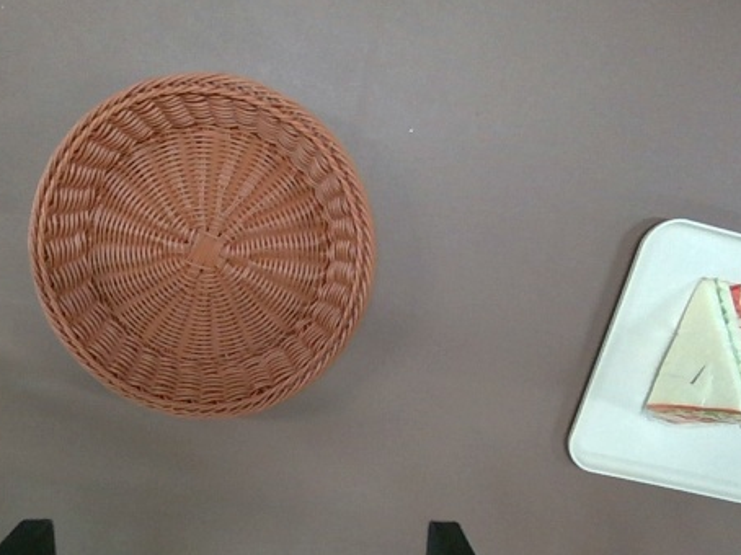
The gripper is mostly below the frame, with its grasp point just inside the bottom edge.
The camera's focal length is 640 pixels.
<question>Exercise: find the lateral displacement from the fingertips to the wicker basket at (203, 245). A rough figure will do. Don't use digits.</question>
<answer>Left by seven centimetres</answer>
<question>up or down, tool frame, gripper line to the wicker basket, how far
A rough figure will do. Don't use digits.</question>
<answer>Up by six centimetres</answer>
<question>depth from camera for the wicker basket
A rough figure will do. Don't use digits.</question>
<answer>Fifty-seven centimetres</answer>
